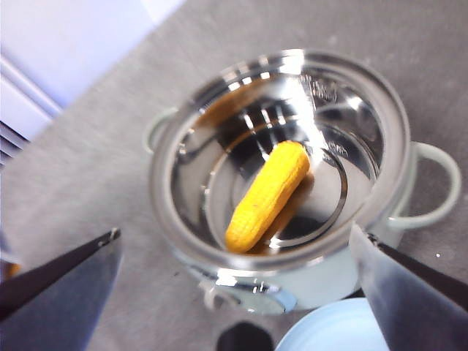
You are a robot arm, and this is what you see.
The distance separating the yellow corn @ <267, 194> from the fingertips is 19 centimeters.
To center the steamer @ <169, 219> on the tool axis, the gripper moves 6 centimeters left and 7 centimeters down.
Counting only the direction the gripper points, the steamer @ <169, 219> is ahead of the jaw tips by 15 centimeters.
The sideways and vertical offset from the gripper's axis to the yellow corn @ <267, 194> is 3 centimeters right and 6 centimeters down.
